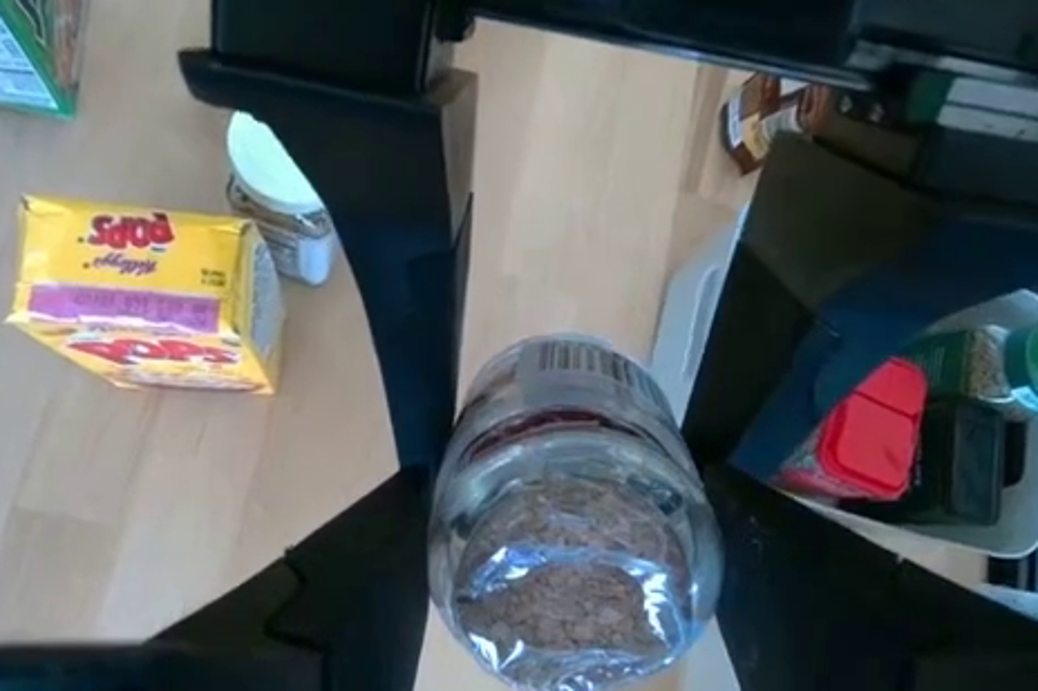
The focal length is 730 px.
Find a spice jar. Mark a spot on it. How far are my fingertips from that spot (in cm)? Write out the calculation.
Where the fingertips would meet: pixel (574, 499), depth ≈ 10.9 cm
Spice jar: pixel (1027, 370), depth ≈ 33.0 cm
Ahead = object depth - fingertip depth = 33.0 - 10.9 = 22.1 cm
Right of the fingertips ≈ 22.9 cm
Down from the fingertips ≈ -2.1 cm
Distance = √(ahead² + right² + down²) = √(22.1² + 22.9² + (-2.1)²) = 31.9 cm
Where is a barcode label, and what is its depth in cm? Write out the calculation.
Pixel: (549, 356)
Opposite edges: (527, 351), (657, 384)
Size in the image = √((657 - 527)² + (384 - 351)²) = 134 px
True size ≈ 2.3 cm
Distance from the camera = focal length · true size / size in the image = 730 · 2.3 / 134 = 12.5 cm
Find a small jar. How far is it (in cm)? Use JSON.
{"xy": [271, 193], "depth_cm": 25.7}
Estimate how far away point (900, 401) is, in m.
0.338
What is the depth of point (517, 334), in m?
0.385
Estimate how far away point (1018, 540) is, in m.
0.357
